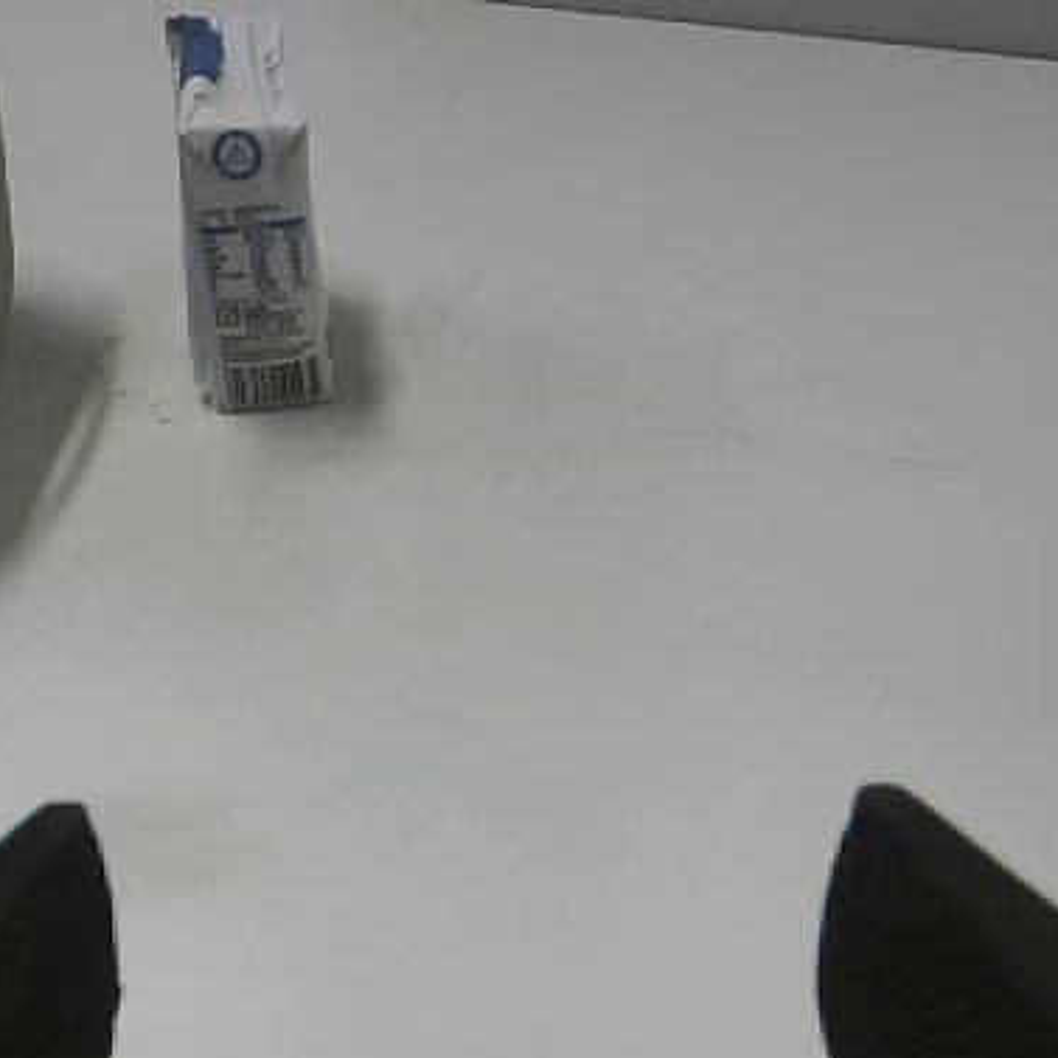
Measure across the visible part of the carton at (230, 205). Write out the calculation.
Actual span: about 3.8 cm
Edges: (179, 209), (311, 199)
Apparent span = sqrt((311 - 179)^2 + (209 - 199)^2) = 132 px
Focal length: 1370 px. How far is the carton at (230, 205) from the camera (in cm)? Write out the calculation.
Depth = focal length * actual span / apparent span = 1370 * 3.8 / 132 = 39.4 cm
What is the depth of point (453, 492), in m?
0.445
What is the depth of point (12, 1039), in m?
0.097
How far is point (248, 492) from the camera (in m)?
0.442
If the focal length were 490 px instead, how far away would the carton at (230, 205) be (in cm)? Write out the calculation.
Depth = focal length * actual span / apparent span = 490 * 3.8 / 132 = 14.1 cm
